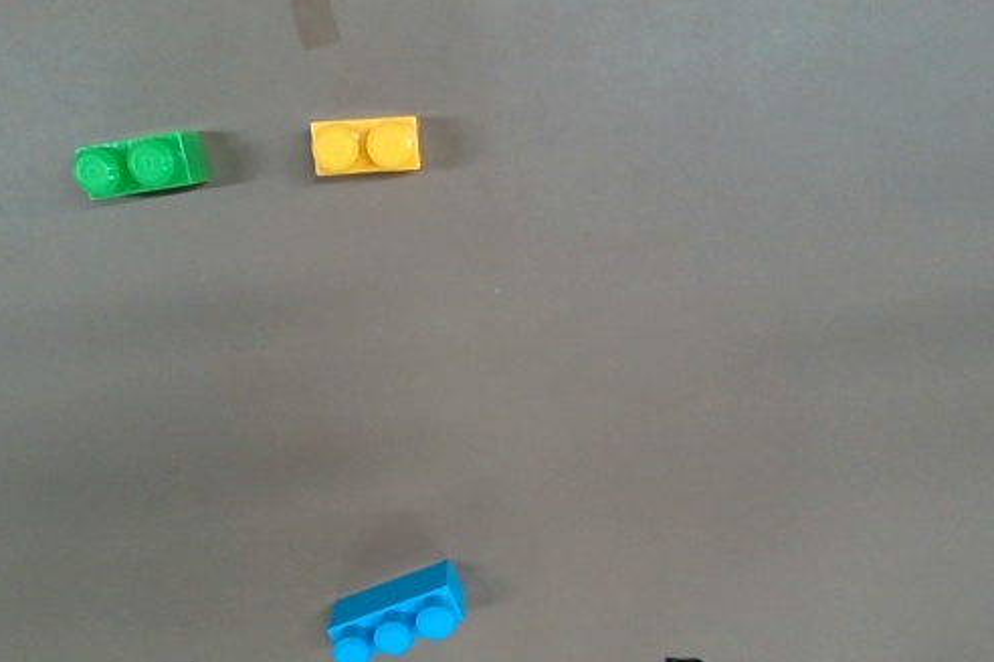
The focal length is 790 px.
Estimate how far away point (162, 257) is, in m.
0.515
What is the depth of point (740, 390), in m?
0.559
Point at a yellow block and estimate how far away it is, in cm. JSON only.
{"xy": [350, 148], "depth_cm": 45.1}
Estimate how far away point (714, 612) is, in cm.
61.3
